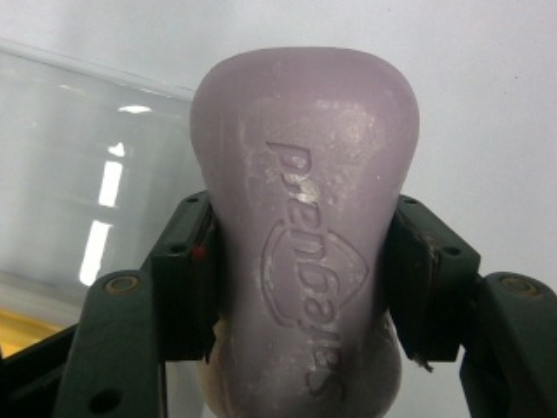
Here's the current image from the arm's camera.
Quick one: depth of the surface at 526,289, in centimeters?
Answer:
~7.0 centimeters
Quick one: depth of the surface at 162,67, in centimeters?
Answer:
~16.1 centimeters
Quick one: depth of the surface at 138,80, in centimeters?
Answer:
~16.1 centimeters
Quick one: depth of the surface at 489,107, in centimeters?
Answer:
~16.8 centimeters
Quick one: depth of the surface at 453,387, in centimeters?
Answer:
~17.5 centimeters
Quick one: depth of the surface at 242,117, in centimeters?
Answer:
~7.7 centimeters
